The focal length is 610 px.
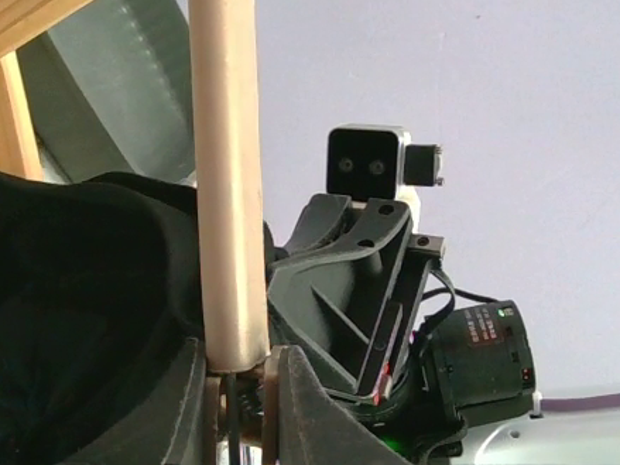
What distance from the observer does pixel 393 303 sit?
0.954 feet

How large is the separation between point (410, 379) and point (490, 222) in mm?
477

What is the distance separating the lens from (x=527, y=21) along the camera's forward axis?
0.785 metres

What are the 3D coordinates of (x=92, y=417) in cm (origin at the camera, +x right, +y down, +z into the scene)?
(-8.1, 6.9, 21.4)

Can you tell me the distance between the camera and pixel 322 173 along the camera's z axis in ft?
2.754

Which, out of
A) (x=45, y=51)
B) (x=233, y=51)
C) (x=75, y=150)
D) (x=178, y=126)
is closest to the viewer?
(x=233, y=51)

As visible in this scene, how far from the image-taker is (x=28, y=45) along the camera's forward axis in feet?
1.310

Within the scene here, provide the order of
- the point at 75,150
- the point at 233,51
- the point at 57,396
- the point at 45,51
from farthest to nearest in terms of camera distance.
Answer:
the point at 75,150 > the point at 45,51 > the point at 57,396 > the point at 233,51

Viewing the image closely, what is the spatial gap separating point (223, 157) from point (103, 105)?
487 mm

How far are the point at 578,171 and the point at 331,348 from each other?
1.999ft

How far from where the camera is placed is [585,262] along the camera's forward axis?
77.3 cm

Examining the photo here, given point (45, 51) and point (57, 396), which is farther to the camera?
point (45, 51)

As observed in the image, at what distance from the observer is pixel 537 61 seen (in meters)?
0.783

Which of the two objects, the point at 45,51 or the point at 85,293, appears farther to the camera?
the point at 45,51

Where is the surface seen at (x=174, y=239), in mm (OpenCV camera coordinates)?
(-46, 2, 203)

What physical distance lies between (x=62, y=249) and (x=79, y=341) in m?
0.036

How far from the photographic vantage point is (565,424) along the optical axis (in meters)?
0.385

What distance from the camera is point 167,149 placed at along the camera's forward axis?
0.672 m

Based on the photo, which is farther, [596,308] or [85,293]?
[596,308]

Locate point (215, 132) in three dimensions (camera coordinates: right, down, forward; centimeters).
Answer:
(-2.0, -2.0, 12.5)

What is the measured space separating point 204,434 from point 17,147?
0.279m

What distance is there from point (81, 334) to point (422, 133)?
657mm

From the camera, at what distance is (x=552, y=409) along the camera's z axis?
0.397 m
